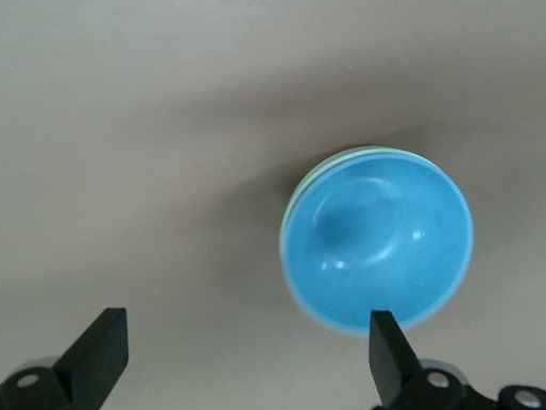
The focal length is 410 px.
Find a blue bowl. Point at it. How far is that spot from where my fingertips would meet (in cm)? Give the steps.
Where the fingertips would meet: pixel (250, 319), depth ≈ 16.4 cm
Blue bowl: pixel (377, 228), depth ≈ 33.6 cm
Ahead = object depth − fingertip depth = 33.6 − 16.4 = 17.2 cm
Right of the fingertips ≈ 9.3 cm
Down from the fingertips ≈ -0.9 cm
Distance = √(ahead² + right² + down²) = √(17.2² + 9.3² + (-0.9)²) = 19.6 cm
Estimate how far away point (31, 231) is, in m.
0.326
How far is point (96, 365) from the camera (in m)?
0.124
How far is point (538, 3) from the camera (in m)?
0.304
